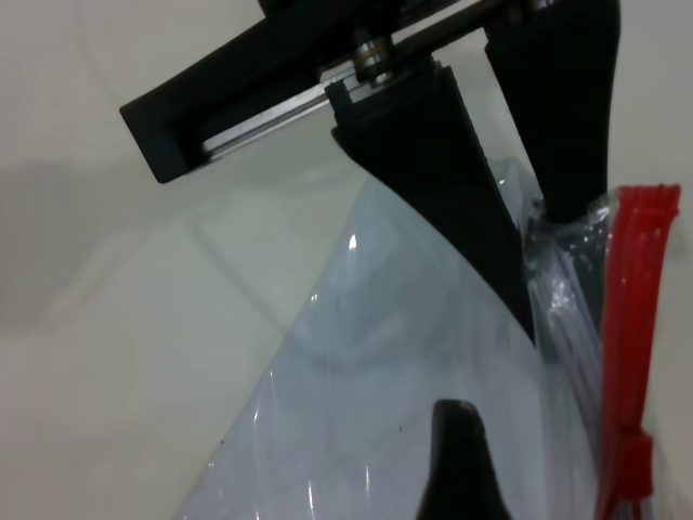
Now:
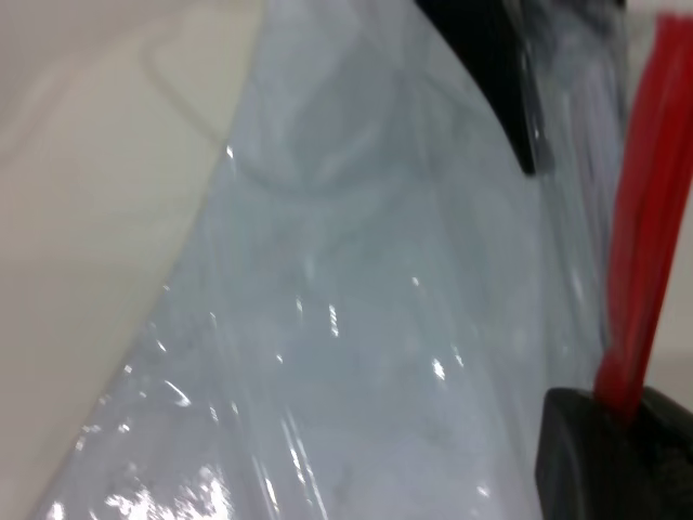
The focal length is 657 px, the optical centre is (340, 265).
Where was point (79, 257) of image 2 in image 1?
[132, 436]
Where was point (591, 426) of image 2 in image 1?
on the gripper
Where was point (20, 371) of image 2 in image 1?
out of view
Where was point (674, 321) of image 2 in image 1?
out of view
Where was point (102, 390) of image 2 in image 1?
out of view
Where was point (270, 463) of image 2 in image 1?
out of view
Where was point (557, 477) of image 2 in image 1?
on the gripper
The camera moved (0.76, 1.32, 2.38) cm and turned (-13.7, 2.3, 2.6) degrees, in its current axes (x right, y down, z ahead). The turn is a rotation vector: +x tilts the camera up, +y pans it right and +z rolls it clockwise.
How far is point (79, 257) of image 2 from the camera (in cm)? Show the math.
Match in image 1: (132, 436)
Lens distortion: small
With the camera's turn undone = (132, 436) rotated by (13.7, -2.3, -2.6) degrees = (114, 286)
Parallax in x = 114 - 79 = 35 px
Pixels from centre = 114 - 340 = -226 px
Depth = (focal length * move right - pixels from centre * move ahead) / parallax = (657 * 0.76 - (-226) * 2.38) / 35 = (499.32 - (-537.88)) / 35 = 1037.2 / 35 = 29.6 cm
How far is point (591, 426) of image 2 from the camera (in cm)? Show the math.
Match in image 1: it moves with the camera, so can't triangulate
Depth ≈ 11.0 cm
